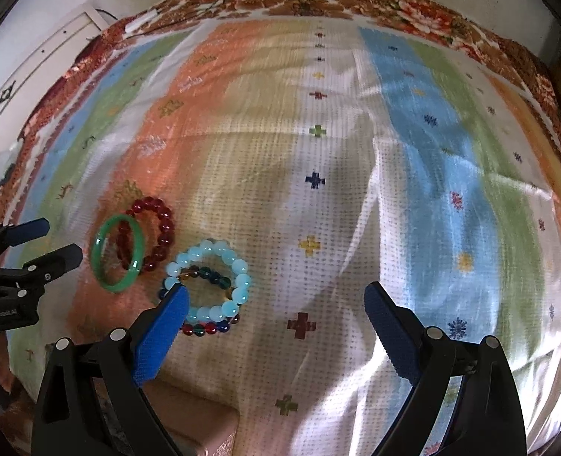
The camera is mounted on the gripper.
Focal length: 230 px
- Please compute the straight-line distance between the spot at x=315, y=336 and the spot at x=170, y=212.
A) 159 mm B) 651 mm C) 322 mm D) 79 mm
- A) 159 mm
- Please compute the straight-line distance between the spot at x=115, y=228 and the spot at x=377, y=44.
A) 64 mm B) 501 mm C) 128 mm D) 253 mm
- B) 501 mm
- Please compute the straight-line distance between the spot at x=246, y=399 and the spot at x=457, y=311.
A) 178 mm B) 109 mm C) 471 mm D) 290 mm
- A) 178 mm
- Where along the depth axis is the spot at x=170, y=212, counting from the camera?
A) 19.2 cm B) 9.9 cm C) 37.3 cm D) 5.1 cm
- A) 19.2 cm
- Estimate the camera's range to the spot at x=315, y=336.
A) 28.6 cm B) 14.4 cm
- B) 14.4 cm
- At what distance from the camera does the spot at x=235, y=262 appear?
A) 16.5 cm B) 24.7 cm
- A) 16.5 cm
